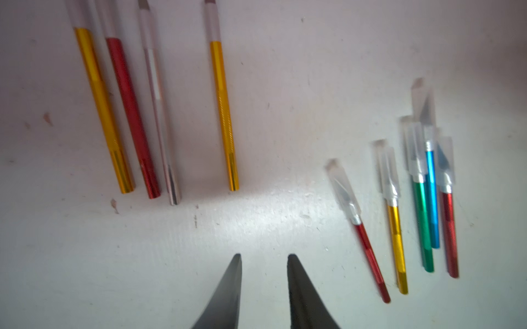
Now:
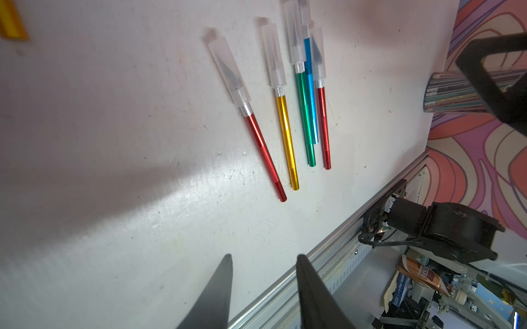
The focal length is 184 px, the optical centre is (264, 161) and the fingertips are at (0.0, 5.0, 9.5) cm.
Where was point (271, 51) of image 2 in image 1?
[386, 168]
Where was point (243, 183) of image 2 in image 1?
[344, 276]
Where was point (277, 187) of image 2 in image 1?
[380, 287]
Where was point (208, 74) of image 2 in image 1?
[325, 191]
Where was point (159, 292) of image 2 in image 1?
out of view
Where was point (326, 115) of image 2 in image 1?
[454, 219]
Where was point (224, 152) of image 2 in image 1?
[330, 248]
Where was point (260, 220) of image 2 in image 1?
[357, 314]
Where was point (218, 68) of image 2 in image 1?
[334, 186]
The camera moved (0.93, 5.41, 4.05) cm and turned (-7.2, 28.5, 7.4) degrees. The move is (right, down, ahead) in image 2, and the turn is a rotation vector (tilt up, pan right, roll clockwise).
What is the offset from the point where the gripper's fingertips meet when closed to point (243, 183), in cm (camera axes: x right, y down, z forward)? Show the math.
Same point in image 1: (344, 276)
Lens distortion: small, but non-square pixels can throw off triangulation
Depth: about 15.8 cm
Right of the camera = (x - centre x) * depth / focal length = (243 - 264) * 15.8 / 184 = -1.8 cm
Down from the camera = (y - centre y) * depth / focal length = (183 - 161) * 15.8 / 184 = 1.9 cm
Offset = (right, down, depth) - fingertips = (-1.8, 1.9, 15.8) - (0.0, 5.0, 9.5) = (-1.8, -3.1, 6.3) cm
Is that point where the fingertips would close? no
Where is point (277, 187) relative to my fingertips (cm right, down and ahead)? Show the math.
Same point in image 1: (380, 287)
Lens distortion: small, but non-square pixels can throw off triangulation
Depth: about 17.8 cm
Right of the camera: about 1.3 cm
Down from the camera: about 2.3 cm
Offset = (right, down, depth) - fingertips = (1.3, 2.3, 17.8) - (0.0, 5.0, 9.5) = (1.3, -2.7, 8.3) cm
Is that point where the fingertips would close? no
